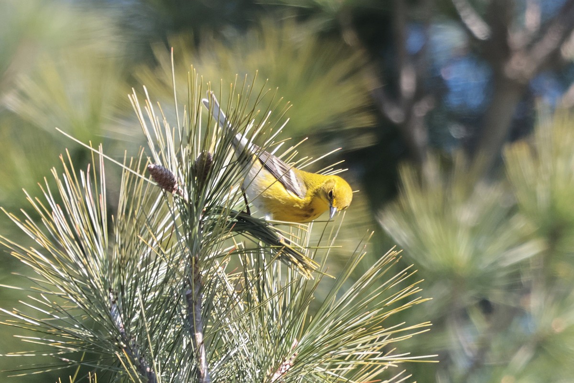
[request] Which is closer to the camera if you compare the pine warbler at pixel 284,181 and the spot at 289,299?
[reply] The spot at 289,299.
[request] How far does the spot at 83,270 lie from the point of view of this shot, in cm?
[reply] Around 42.8 centimeters.
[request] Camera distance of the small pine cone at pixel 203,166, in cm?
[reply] Around 42.2 centimeters.
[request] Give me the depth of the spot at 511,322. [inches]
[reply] Around 30.5 inches.
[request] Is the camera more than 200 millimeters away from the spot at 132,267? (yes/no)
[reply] Yes.
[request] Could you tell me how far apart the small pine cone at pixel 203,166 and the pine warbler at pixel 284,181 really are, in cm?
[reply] Around 14.3 centimeters.
